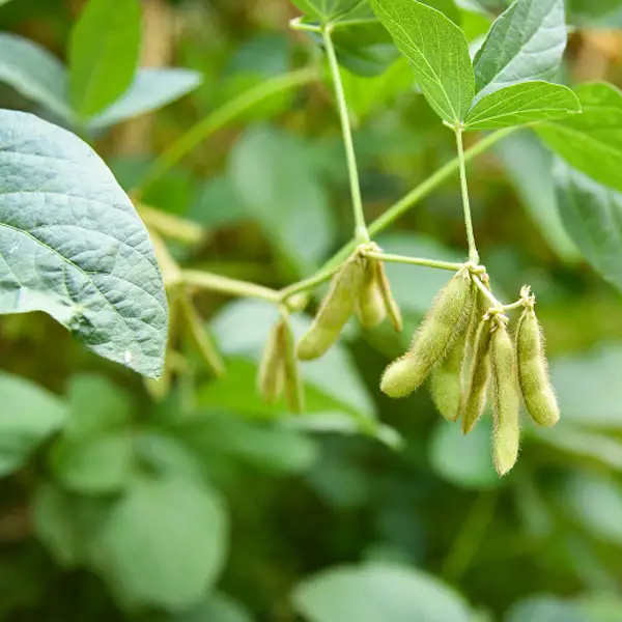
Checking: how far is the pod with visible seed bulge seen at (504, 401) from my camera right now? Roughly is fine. Approximately 35 cm
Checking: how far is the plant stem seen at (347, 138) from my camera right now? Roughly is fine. Approximately 38 cm
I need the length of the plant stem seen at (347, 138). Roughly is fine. Approximately 7 cm
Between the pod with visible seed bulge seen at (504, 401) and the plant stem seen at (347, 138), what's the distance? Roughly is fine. Approximately 10 cm
